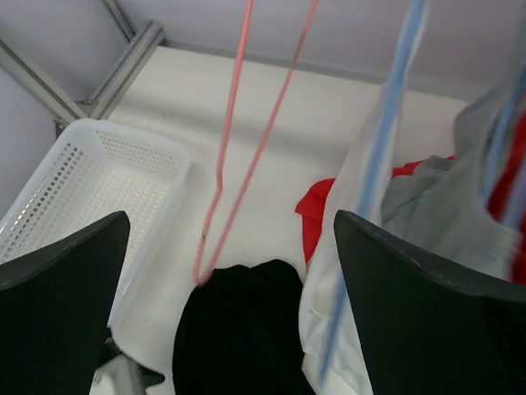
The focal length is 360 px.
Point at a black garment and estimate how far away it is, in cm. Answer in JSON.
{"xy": [237, 339], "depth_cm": 48.3}
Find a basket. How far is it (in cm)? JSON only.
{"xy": [105, 167], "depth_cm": 69.9}
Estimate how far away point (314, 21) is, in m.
0.64
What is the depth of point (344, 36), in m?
0.64
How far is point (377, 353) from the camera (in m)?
0.11
